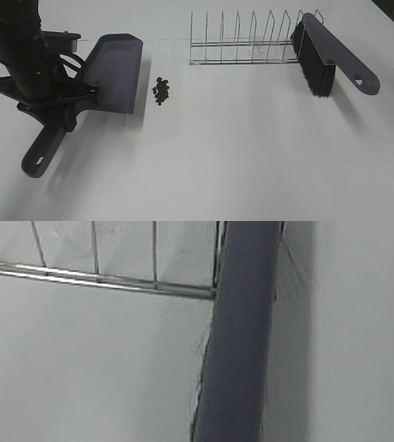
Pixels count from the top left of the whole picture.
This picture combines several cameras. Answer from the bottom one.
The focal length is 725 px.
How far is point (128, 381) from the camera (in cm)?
44.7
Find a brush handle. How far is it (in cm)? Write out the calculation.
Location: (228, 410)
Endpoints: (196, 408), (262, 415)
Size in pixels = √((262 - 196)² + (415 - 408)²) = 66 px
Actual size ≈ 3.0 cm
Distance = focal length × actual size / size in pixels = 725 × 3.0 / 66 = 33.0 cm
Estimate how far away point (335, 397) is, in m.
0.441
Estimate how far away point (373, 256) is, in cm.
48.8
